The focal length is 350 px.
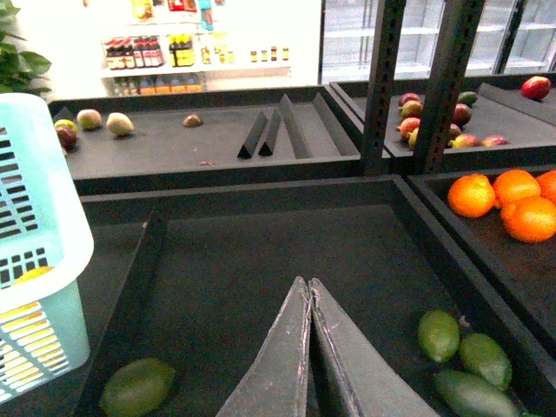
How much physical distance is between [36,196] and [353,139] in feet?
2.939

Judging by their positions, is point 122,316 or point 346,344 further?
point 122,316

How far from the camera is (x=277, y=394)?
0.060 meters

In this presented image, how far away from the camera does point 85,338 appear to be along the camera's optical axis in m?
0.336

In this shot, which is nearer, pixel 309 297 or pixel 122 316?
pixel 309 297

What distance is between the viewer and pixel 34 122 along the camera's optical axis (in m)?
0.355

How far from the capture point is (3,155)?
15.88 inches

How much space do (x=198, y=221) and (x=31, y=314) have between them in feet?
1.915

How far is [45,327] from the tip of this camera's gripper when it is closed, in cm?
26.8

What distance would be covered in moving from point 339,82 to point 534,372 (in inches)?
53.14

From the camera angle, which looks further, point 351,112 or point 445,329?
point 351,112

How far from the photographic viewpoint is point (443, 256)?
2.075ft

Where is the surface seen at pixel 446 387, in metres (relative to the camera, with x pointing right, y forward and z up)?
(0.221, 0.449, -0.229)

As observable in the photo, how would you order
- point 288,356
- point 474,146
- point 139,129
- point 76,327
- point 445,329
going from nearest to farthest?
point 288,356
point 76,327
point 445,329
point 474,146
point 139,129

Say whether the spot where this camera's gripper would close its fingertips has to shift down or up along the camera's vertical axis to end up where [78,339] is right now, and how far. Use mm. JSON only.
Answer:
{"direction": "down", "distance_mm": 96}

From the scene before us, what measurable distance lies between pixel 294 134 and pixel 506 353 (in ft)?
2.903

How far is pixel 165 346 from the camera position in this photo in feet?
1.786

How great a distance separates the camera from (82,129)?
132.9cm

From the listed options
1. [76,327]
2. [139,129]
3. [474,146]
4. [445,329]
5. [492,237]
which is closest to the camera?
[76,327]

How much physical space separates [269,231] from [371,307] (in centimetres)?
29.2

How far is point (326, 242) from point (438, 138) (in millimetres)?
369

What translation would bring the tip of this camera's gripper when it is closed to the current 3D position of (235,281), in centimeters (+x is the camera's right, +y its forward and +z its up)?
(-8.9, 56.4, -11.0)

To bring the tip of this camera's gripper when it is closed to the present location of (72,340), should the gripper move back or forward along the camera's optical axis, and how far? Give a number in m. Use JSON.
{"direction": "forward", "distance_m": 0.213}

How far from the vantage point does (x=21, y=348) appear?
0.274 metres

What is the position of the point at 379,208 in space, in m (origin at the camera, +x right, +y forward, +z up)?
(0.251, 0.862, 0.009)

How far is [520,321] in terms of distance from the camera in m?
0.478

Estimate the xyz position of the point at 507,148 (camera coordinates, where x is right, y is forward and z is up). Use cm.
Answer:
(62.2, 92.8, 17.5)
